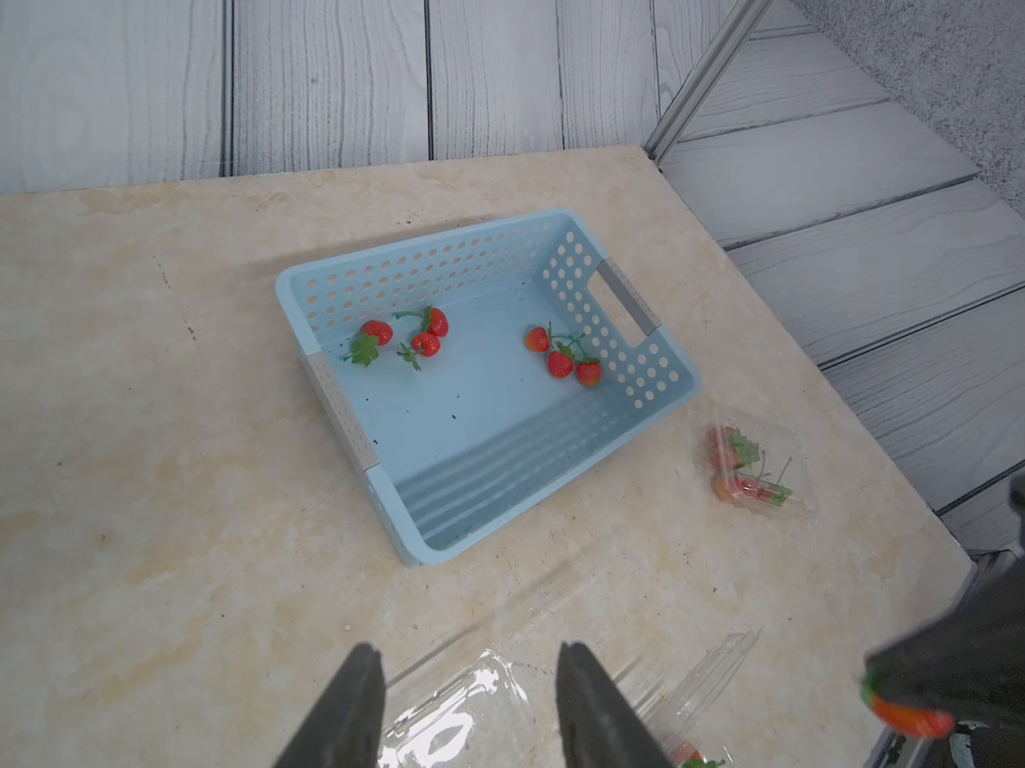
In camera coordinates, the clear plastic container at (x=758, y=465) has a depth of 426 millimetres.
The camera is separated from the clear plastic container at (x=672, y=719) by 325 millimetres.
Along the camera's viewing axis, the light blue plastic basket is 356 millimetres out.
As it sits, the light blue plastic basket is 82 millimetres tall.
